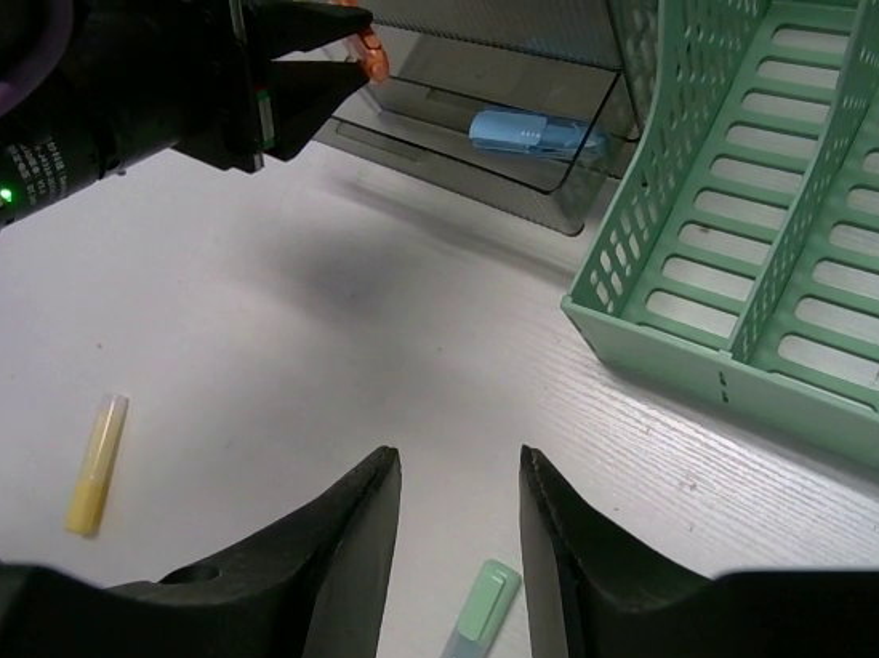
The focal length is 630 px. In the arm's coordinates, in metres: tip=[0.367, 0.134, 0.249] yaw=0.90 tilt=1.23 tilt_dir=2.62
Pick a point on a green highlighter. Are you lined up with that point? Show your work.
Green highlighter: at (493, 591)
Spot straight below the gripper: (629, 541)
Offset right in the picture ~ -0.076 m
Offset up in the picture ~ -0.027 m
Picture right, in the arm's axes = (cos(yaw), sin(yaw)) = (cos(0.90), sin(0.90)) = (0.622, 0.783)
Picture up, in the arm's axes = (-sin(yaw), cos(yaw)) = (-0.783, 0.622)
Move = offset right * picture right + offset up * picture up = -0.076 * (0.622, 0.783) + (-0.027) * (-0.783, 0.622) = (-0.026, -0.076) m
Goal = tip + move = (0.367, 0.134) + (-0.026, -0.076) = (0.341, 0.058) m
Length of the move = sqrt((-0.026)**2 + (-0.076)**2) = 0.080 m
Lined up (within 0.02 m)? 0.080 >= 0.02, so no
